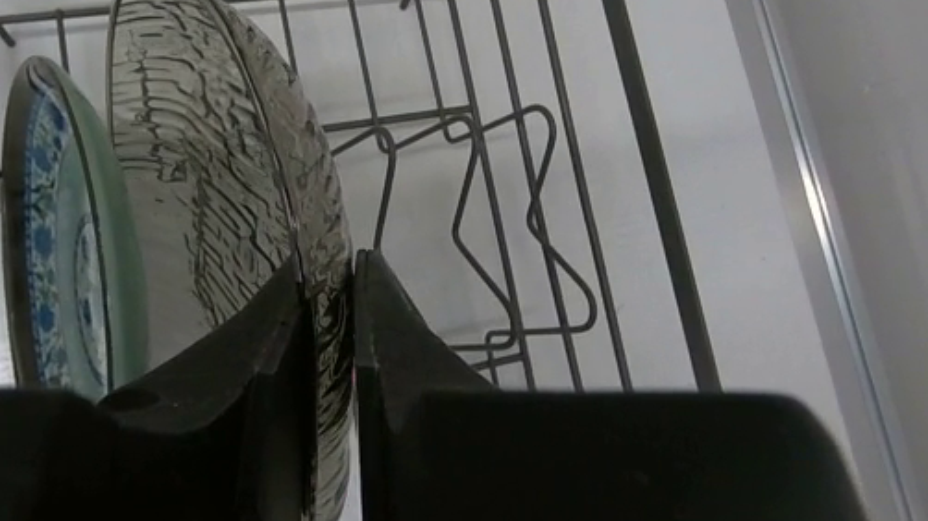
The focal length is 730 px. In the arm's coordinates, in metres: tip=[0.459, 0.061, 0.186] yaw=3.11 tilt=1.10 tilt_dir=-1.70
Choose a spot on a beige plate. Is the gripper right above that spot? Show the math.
Beige plate: pixel (207, 132)
Where the gripper would land: (335, 266)
Error right in the picture ≈ -0.028 m
Error up in the picture ≈ 0.034 m
Picture right, in the arm's axes = (cos(yaw), sin(yaw)) = (cos(3.11), sin(3.11)) = (-1.000, 0.032)
Picture up, in the arm's axes = (-sin(yaw), cos(yaw)) = (-0.032, -1.000)
Move = error right × picture right + error up × picture up = -0.028 × (-1.000, 0.032) + 0.034 × (-0.032, -1.000) = (0.027, -0.035) m
Target = tip + move = (0.459, 0.061) + (0.027, -0.035) = (0.486, 0.026) m
Distance to move = √(0.027² + (-0.035)²) = 0.044 m
Lined up (within 0.02 m)? 0.044 ≥ 0.02, so no
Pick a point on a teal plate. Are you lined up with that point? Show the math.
Teal plate: pixel (60, 235)
Where the gripper would land: (335, 266)
Error right in the picture ≈ -0.082 m
Error up in the picture ≈ 0.020 m
Picture right, in the arm's axes = (cos(yaw), sin(yaw)) = (cos(3.11), sin(3.11)) = (-1.000, 0.032)
Picture up, in the arm's axes = (-sin(yaw), cos(yaw)) = (-0.032, -1.000)
Move = error right × picture right + error up × picture up = -0.082 × (-1.000, 0.032) + 0.020 × (-0.032, -1.000) = (0.081, -0.023) m
Target = tip + move = (0.459, 0.061) + (0.081, -0.023) = (0.540, 0.038) m
Distance to move = √(0.081² + (-0.023)²) = 0.084 m
Lined up (within 0.02 m)? 0.084 ≥ 0.02, so no
